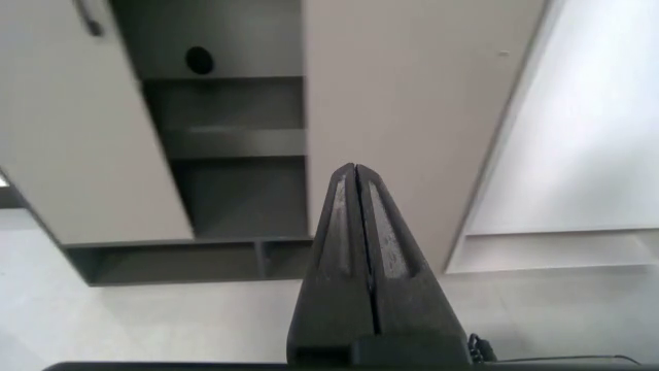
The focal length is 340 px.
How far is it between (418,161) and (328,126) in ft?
0.396

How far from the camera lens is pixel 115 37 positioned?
29.5cm

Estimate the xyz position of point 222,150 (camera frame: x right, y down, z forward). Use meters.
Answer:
(-0.184, -0.066, 0.586)

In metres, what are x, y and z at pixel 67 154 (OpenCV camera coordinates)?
(-0.288, -0.039, 0.368)

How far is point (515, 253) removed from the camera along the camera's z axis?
553 mm

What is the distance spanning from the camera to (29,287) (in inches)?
20.86

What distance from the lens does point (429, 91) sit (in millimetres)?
342

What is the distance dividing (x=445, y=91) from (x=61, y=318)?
607 millimetres

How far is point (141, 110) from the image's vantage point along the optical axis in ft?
1.119

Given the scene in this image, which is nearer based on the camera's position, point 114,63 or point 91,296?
point 114,63

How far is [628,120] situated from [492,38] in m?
0.209

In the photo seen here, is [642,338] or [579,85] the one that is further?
[642,338]

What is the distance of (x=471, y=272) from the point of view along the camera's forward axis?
578mm

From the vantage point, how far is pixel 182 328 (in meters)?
0.487

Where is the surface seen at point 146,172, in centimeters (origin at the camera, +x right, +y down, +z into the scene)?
(-21.3, -1.9, 39.2)

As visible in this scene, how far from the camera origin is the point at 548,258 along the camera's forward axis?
0.570 meters

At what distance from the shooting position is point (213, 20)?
1.536 feet

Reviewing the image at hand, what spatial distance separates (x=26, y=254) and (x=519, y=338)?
81.4 cm

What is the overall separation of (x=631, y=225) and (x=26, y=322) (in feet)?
3.000

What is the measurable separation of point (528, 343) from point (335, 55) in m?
0.483
